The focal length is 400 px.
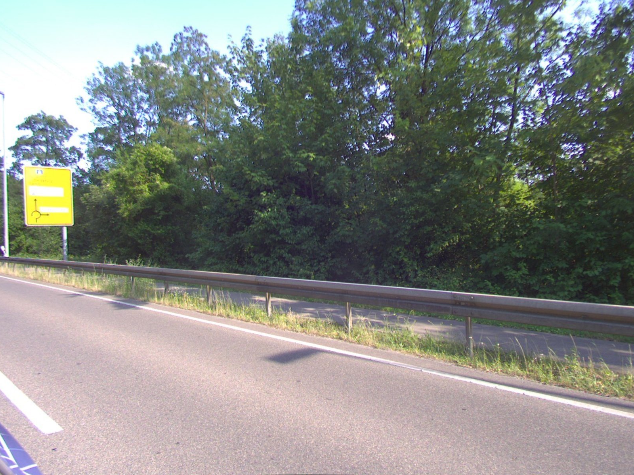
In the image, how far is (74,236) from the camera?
40860mm

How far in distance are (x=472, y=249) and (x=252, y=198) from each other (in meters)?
6.92

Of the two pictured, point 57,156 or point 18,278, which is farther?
point 57,156

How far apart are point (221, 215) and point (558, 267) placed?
10772 mm

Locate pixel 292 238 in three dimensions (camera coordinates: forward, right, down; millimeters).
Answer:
(11905, -756, 39)

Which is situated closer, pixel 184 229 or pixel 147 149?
pixel 147 149

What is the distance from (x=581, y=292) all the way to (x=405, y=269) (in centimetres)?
374

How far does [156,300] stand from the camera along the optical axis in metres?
10.1

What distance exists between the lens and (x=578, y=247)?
780cm

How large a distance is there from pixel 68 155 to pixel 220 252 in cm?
3916

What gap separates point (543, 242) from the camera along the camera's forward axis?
24.7 feet

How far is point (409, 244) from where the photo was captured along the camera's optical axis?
11312 mm

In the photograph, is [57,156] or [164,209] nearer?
[164,209]

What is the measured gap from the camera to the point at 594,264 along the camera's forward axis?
7.80 m

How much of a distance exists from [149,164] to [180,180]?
5.87 feet

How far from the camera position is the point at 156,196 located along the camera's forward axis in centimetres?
1792

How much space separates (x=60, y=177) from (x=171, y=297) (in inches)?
732

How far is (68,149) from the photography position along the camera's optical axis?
147 feet

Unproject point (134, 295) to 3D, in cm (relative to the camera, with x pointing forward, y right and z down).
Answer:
(1086, -506, 155)

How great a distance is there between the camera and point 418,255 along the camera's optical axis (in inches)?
377

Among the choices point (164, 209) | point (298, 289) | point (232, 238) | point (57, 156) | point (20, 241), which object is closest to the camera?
point (298, 289)

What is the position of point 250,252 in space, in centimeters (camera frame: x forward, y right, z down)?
(1425, -243, 54)

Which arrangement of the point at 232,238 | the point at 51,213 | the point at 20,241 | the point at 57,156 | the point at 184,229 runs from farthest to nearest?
the point at 57,156 → the point at 20,241 → the point at 51,213 → the point at 184,229 → the point at 232,238
